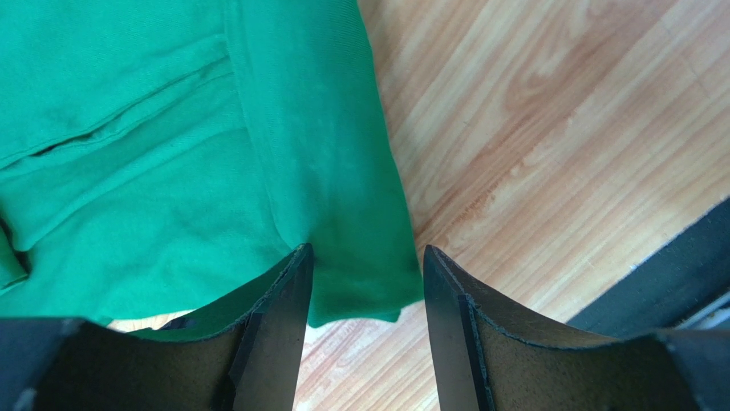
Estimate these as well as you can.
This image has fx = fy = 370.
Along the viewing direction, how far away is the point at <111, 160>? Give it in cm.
about 18.9 centimeters
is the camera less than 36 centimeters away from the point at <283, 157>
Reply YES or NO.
YES
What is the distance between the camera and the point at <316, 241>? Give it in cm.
about 16.1 centimeters
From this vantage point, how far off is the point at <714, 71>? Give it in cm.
about 11.8 centimeters
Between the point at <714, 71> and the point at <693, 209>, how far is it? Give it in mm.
about 46 millimeters
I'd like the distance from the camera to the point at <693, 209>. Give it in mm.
about 128 millimeters
